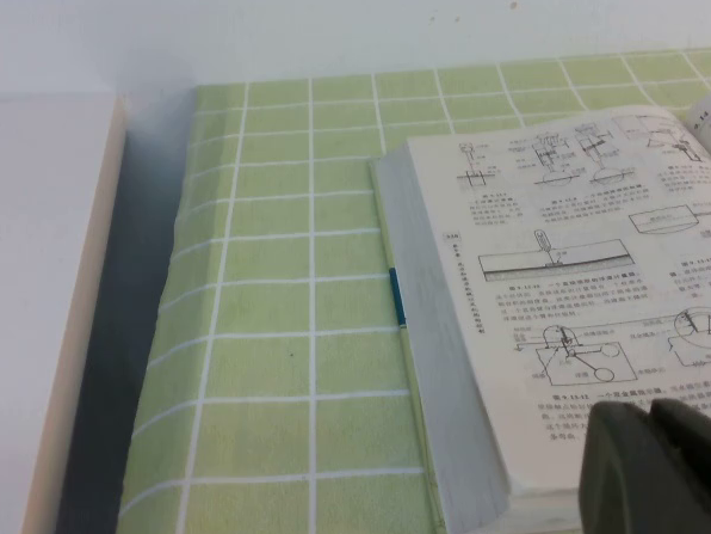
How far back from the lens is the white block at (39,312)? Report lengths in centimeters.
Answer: 39.5 centimeters.
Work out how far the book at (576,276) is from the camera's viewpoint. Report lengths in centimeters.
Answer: 35.8 centimeters.
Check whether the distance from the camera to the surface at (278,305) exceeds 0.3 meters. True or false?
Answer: True.
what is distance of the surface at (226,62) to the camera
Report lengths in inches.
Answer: 22.5 inches.
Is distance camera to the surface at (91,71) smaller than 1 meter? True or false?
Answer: True.
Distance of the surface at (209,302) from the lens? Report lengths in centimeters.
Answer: 38.9 centimeters.
